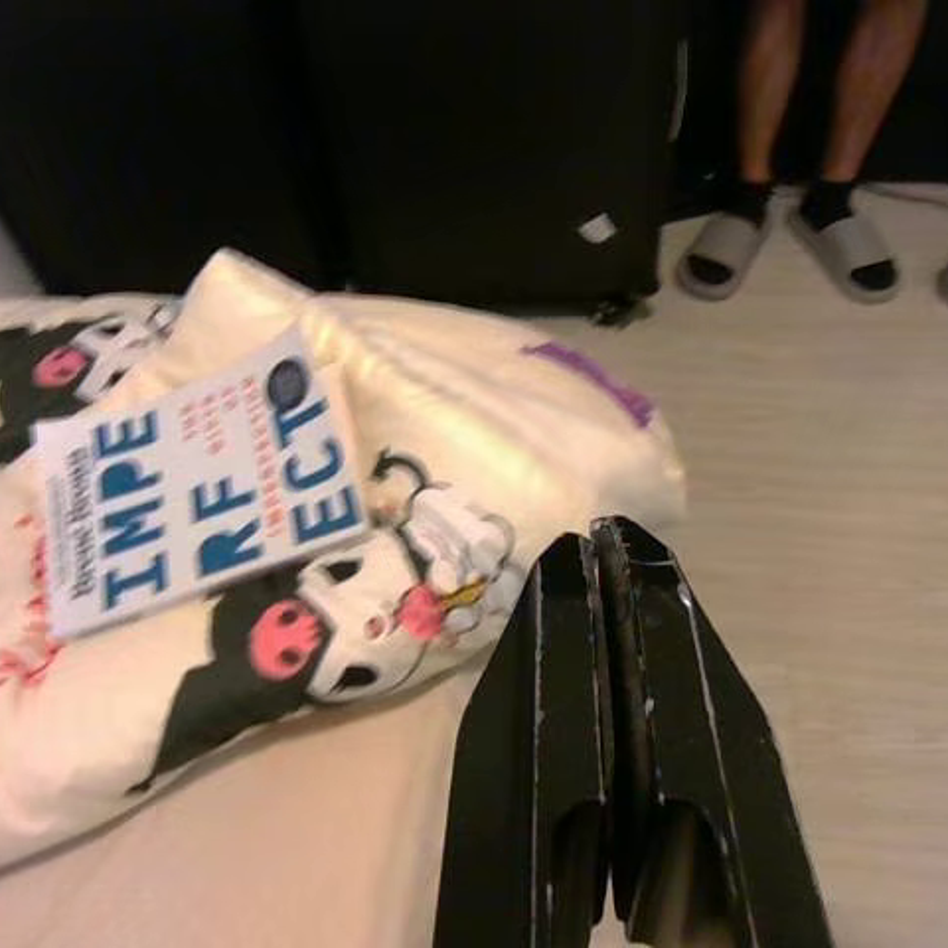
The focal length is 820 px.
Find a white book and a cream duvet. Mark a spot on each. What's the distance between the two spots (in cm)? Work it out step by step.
White book: at (188, 510), depth ≈ 46.2 cm
Cream duvet: at (496, 413), depth ≈ 49.8 cm
Difference across the image ≈ 18.3 cm
Depth difference = 49.8 - 46.2 = 3.6 cm
Distance = √(difference across the image² + depth difference²) = √(18.3² + 3.6²) = 18.7 cm
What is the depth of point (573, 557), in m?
0.093
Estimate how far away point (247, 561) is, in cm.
44.1
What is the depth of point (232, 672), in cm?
40.6
